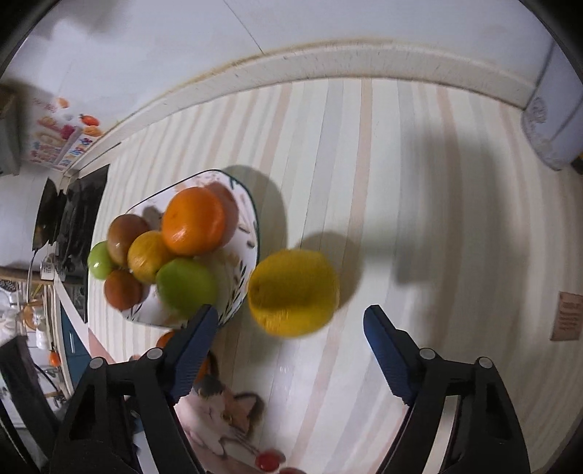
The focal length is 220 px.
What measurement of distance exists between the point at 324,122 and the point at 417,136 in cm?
9.3

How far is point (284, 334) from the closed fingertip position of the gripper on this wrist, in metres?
0.02

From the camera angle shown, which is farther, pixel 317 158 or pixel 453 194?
pixel 317 158

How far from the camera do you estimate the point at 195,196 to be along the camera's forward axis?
0.588 feet

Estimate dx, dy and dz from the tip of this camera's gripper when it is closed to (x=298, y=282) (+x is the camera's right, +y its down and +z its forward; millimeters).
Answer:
(4, -16, 2)

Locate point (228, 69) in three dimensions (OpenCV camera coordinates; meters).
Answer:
(-0.078, -0.226, 0.212)

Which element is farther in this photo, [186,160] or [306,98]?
[186,160]

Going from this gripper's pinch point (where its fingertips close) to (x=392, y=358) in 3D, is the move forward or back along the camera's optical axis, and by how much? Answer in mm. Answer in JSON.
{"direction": "back", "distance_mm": 53}

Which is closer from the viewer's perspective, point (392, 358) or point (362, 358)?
point (392, 358)

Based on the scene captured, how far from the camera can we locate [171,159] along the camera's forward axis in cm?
28.3

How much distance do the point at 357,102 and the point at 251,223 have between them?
16.5 cm

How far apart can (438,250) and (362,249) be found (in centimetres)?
6.4

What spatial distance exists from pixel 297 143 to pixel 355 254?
0.402 feet

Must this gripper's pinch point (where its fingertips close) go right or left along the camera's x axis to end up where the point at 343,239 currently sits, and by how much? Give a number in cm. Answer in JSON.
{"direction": "right", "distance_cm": 4.2}

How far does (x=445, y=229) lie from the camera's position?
0.15m

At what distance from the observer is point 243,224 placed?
0.20 meters

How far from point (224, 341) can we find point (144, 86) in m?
0.39

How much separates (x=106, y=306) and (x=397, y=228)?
1.597ft

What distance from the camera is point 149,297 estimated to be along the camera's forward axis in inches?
9.81

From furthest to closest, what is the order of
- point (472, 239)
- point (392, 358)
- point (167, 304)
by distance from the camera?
point (167, 304), point (472, 239), point (392, 358)

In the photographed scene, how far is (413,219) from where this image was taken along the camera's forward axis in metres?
0.16

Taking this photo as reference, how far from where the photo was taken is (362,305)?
0.17m

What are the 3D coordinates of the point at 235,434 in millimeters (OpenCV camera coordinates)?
(-63, 217, 190)

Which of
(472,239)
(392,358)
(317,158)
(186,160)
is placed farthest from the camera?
(186,160)

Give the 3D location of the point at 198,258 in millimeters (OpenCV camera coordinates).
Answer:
(-95, 11, 221)

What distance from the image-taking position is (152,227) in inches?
10.29

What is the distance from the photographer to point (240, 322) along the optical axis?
20.5cm
